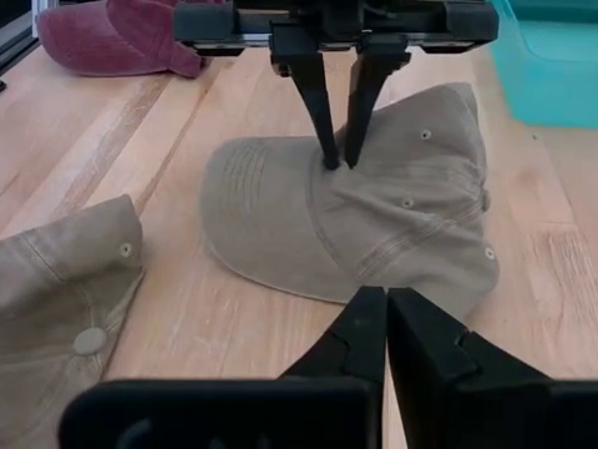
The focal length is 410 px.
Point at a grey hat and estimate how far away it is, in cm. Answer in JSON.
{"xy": [320, 231], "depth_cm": 25.1}
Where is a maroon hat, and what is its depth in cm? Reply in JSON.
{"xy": [107, 38], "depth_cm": 42.9}
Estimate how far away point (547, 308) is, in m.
0.259
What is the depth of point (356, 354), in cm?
6.7
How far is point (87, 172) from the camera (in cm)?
33.8
